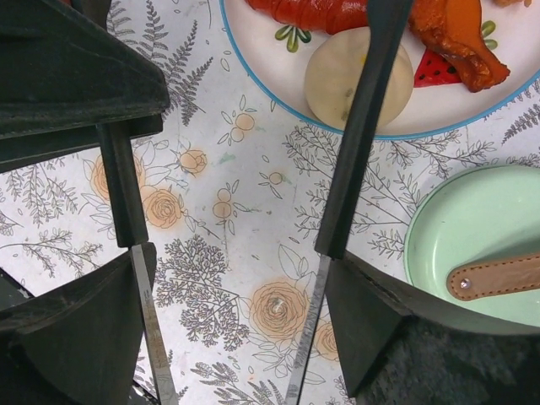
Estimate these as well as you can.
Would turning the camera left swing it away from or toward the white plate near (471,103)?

away from

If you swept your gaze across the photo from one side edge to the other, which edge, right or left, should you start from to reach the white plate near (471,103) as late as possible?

left

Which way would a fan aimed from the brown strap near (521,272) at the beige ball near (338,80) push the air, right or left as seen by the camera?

left

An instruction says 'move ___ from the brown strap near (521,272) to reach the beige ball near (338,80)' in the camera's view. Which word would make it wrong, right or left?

right

